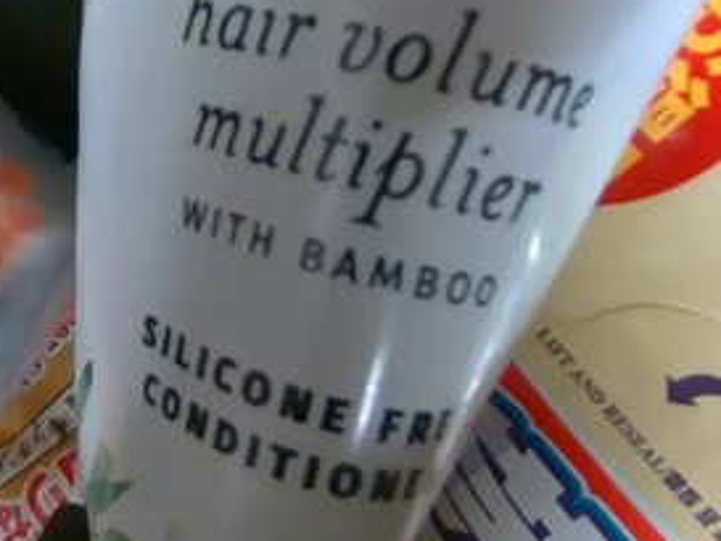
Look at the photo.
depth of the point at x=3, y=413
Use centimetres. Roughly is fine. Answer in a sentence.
The range from the camera to the point at x=3, y=413 is 11 centimetres.

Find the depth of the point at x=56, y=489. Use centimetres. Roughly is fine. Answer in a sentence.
The range from the camera to the point at x=56, y=489 is 12 centimetres.

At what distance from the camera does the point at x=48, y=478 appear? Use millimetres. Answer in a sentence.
The distance from the camera to the point at x=48, y=478 is 116 millimetres.

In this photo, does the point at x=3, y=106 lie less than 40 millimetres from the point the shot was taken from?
no

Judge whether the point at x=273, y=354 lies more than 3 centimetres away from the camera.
yes

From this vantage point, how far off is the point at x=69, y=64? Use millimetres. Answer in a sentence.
From the lens, the point at x=69, y=64 is about 109 millimetres away.

